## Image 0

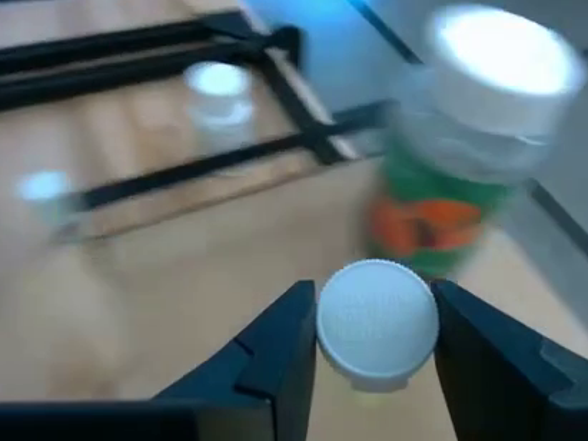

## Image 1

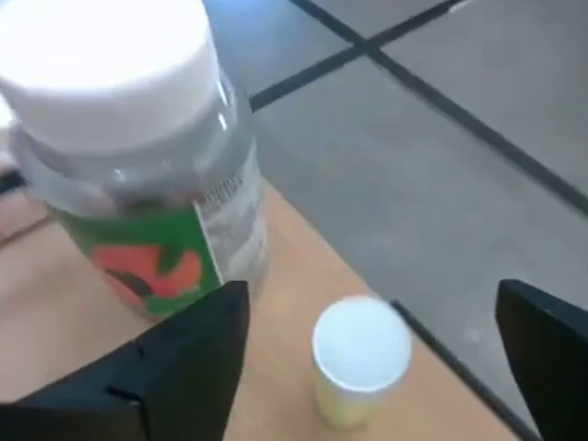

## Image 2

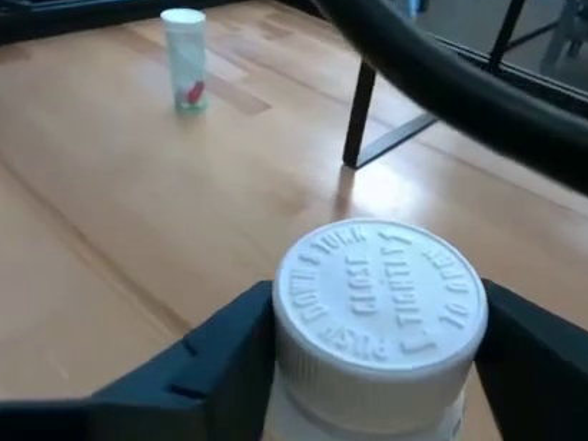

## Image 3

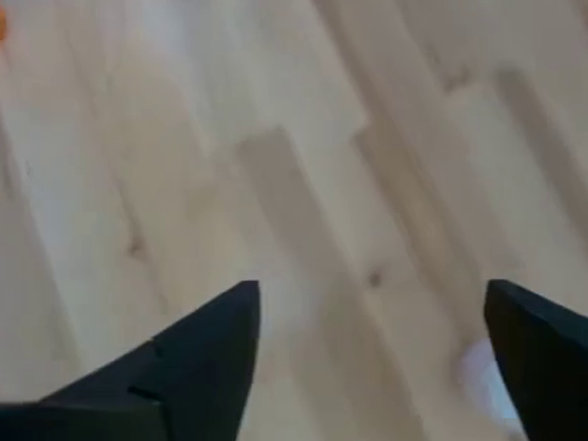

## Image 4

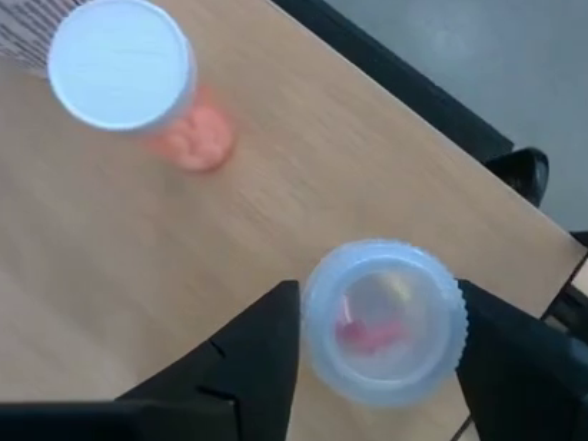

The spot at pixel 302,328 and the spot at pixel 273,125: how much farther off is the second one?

It's 5.8 centimeters farther away.

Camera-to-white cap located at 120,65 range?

Estimated at 9.5 centimeters.

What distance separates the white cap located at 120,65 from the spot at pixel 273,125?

approx 6.6 centimeters

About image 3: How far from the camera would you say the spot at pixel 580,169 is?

Around 22.7 centimeters.

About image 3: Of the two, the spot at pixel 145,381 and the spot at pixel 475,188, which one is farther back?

The spot at pixel 475,188 lies farther out.

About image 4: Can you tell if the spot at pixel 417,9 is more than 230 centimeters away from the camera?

No

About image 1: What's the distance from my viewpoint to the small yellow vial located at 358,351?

That's 11.9 centimeters.

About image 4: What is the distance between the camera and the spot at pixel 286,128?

Depth: 15.5 centimeters.

